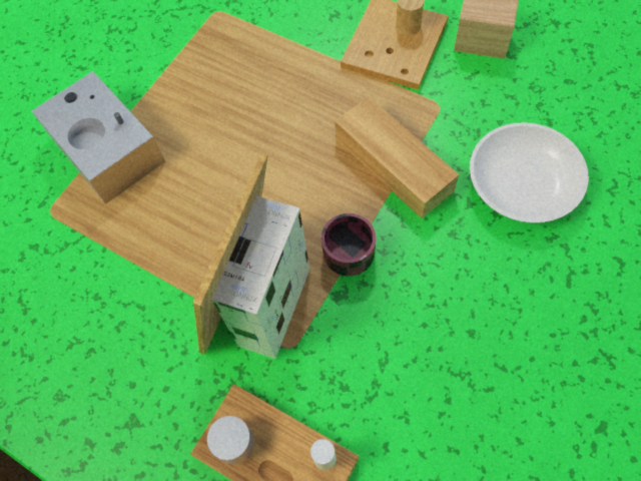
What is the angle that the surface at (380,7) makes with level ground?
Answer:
0°
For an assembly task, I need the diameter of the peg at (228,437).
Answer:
2.9cm
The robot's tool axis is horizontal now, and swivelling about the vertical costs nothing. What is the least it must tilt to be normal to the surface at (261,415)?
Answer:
90°
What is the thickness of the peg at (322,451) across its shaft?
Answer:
1.5cm
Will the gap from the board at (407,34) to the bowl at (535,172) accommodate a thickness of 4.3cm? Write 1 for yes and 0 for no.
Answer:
1
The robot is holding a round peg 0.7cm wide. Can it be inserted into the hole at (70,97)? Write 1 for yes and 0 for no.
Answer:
1
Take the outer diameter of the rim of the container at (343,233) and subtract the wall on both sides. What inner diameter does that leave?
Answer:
3.8cm
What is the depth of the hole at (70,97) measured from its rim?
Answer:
1.1cm
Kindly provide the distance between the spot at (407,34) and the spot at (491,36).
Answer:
7.8cm
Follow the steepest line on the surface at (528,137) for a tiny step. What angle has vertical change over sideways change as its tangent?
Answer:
45°
